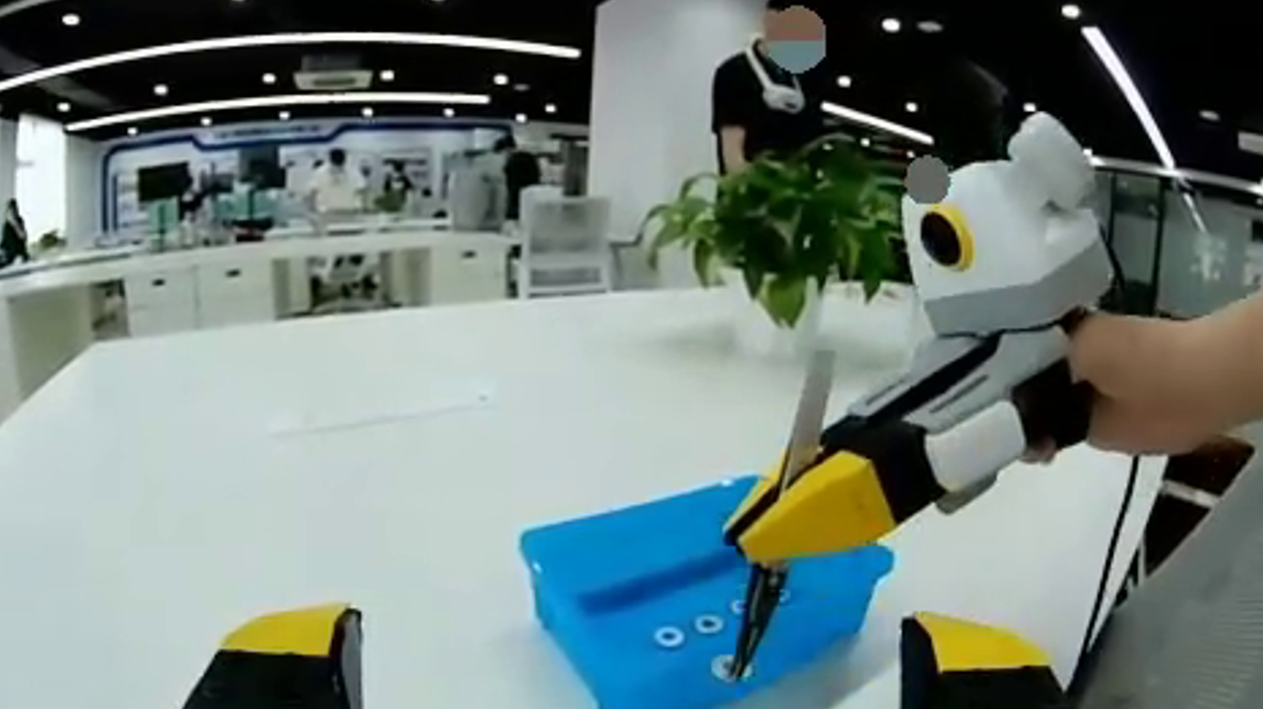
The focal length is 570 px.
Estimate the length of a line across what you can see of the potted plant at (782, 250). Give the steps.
Physical size: about 22.8 cm
Endpoints: (758, 161), (801, 316)
Apparent size = sqrt((801 - 758)^2 + (316 - 161)^2) = 161 px
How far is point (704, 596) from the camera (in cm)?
31.4
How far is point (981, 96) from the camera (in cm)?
154.9
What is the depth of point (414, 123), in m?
4.83
